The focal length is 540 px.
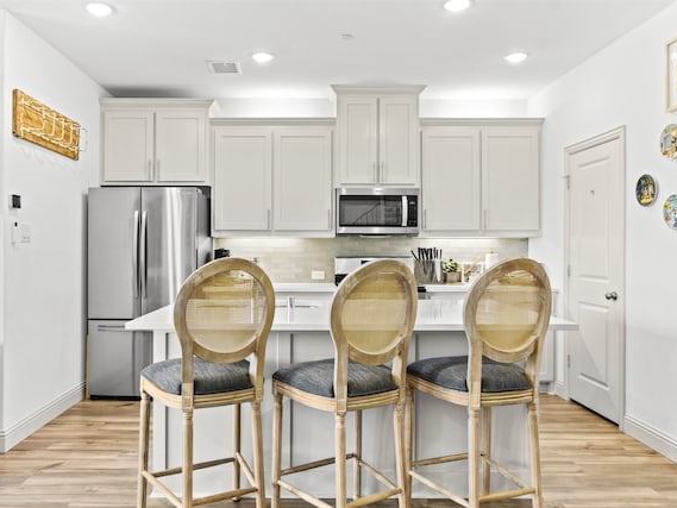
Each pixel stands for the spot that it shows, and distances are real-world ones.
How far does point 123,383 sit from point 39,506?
1863 mm

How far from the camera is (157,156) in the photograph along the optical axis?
472cm

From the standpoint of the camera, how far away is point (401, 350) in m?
2.05

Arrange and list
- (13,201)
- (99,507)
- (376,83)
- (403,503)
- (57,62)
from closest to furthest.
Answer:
1. (403,503)
2. (99,507)
3. (13,201)
4. (57,62)
5. (376,83)

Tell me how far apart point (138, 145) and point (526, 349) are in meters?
3.85

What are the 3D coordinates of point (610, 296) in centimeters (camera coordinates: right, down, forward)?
(186, 29, 370)

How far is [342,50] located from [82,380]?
10.7ft

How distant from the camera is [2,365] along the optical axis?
3117mm

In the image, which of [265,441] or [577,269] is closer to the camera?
[265,441]

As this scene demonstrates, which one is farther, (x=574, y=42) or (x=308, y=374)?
(x=574, y=42)

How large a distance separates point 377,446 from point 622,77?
292 cm

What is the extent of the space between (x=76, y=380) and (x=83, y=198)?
1.45 m

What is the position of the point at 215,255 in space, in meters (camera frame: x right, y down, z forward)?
(-1.13, 0.01, 4.93)

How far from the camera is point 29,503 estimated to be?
245 centimetres

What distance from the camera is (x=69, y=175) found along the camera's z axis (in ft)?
13.3

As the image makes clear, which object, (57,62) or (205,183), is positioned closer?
(57,62)

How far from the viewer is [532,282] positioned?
2071 millimetres

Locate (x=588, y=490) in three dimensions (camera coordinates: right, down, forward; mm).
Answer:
(1222, 1159, 2656)

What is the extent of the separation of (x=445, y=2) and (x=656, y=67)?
53.2 inches

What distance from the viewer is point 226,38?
12.0 feet

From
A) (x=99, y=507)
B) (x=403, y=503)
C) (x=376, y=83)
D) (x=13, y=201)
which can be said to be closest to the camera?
(x=403, y=503)

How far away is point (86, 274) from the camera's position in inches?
172

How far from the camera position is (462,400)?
6.75 ft
